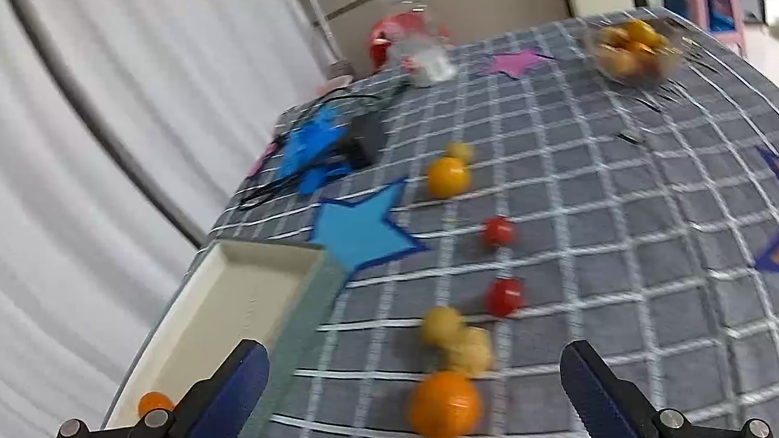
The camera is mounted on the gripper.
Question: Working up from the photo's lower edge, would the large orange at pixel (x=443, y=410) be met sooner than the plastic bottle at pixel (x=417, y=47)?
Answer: yes

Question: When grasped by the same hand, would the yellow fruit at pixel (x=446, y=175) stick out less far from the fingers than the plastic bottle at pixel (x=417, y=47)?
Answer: yes

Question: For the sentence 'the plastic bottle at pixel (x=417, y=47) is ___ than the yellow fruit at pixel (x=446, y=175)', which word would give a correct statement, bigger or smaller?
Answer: bigger

